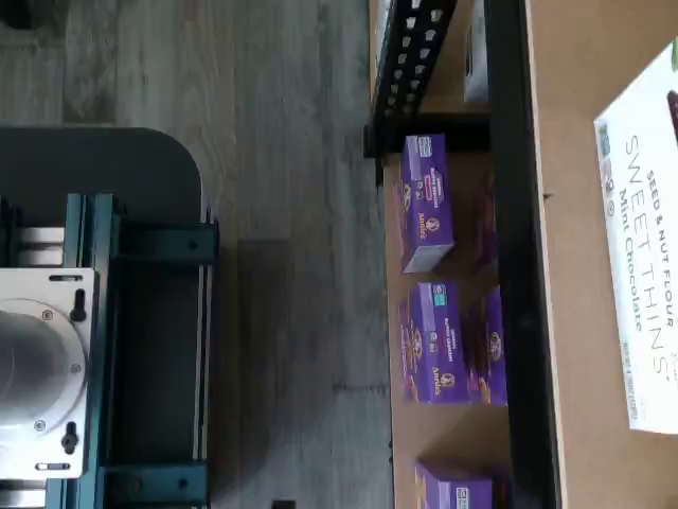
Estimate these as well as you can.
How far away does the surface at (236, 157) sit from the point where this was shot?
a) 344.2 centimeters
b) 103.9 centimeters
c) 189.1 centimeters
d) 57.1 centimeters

b) 103.9 centimeters

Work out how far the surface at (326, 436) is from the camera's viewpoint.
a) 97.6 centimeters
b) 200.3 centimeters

a) 97.6 centimeters

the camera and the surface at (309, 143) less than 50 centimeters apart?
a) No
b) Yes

a) No

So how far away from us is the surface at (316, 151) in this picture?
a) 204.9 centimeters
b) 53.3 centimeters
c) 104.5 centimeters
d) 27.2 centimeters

c) 104.5 centimeters

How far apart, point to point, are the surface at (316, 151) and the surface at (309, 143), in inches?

0.6 inches

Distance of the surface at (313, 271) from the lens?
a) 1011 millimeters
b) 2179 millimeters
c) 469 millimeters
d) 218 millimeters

a) 1011 millimeters

